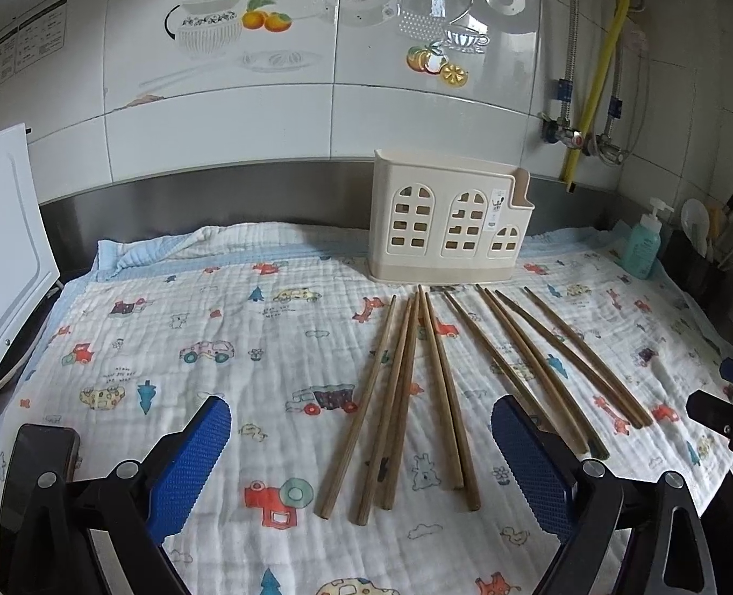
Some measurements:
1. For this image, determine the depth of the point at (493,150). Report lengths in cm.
about 48.4 cm
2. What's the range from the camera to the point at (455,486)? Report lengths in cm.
about 18.6 cm
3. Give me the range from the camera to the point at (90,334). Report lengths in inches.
about 10.4 in
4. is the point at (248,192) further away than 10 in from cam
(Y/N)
Y
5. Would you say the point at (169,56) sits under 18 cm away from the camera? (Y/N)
N
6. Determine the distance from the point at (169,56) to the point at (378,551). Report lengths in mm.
about 551 mm
